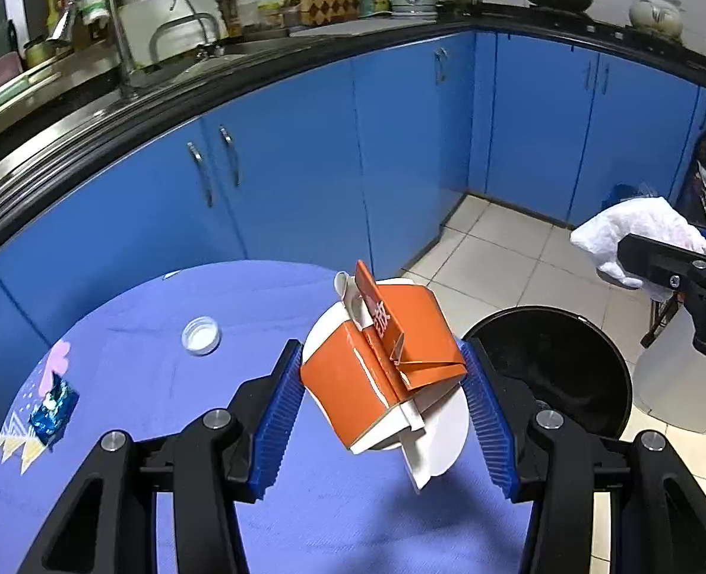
What is the direct line distance between the crushed orange carton at [385, 357] and the surface at [531, 202] in mm? Format: JSON
=> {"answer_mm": 1488}
Measure how much further back the white bottle cap at [200, 336] is relative to the crushed orange carton at [385, 357]. Measure in mm. Format: JSON
=> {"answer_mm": 243}
Please tell me the depth of the open black bin at [563, 369] as seen from the camera. Measure in mm. Format: JSON
=> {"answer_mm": 450}
Tell me how far it is between the white bottle cap at [200, 336] and the towel at [640, 226]. Measure in mm. Format: JSON
=> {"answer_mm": 364}
How much farther from the viewer is the purple tablecloth at [325, 535] than the towel at [640, 226] in mm? Format: JSON
=> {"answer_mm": 90}
Distance of the surface at [312, 128] from camera < 1000 mm? Format: JSON
=> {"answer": true}
